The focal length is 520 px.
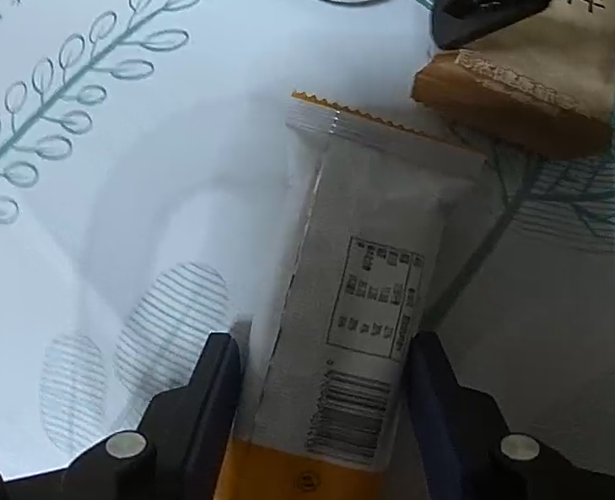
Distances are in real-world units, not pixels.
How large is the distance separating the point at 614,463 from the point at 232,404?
0.360 feet

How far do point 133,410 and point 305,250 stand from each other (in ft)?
0.206

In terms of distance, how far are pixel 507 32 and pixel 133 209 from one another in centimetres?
11.6

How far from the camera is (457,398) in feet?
0.313

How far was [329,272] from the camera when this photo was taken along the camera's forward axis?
11.9 cm

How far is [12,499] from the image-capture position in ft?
0.228

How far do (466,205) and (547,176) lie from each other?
30 mm

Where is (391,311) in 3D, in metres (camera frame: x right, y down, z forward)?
(0.019, 0.014, 0.118)

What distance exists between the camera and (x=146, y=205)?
0.466 feet

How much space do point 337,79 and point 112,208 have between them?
7.7 cm

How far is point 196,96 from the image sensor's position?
0.494 ft

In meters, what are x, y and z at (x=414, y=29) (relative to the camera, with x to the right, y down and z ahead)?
(0.035, -0.072, 0.158)

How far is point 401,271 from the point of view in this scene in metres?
0.120

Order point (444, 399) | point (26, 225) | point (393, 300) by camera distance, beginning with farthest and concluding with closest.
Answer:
1. point (26, 225)
2. point (393, 300)
3. point (444, 399)

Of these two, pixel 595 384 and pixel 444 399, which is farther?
pixel 595 384

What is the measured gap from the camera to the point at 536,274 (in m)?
0.138

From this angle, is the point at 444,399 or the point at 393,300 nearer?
the point at 444,399

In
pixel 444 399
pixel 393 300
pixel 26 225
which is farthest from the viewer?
pixel 26 225

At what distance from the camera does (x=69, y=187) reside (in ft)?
0.469

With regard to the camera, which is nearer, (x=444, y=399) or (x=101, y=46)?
(x=444, y=399)

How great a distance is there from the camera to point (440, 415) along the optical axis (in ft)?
0.301

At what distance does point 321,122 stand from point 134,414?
9.0 centimetres

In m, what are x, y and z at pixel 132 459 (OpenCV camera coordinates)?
(-0.028, 0.034, 0.076)
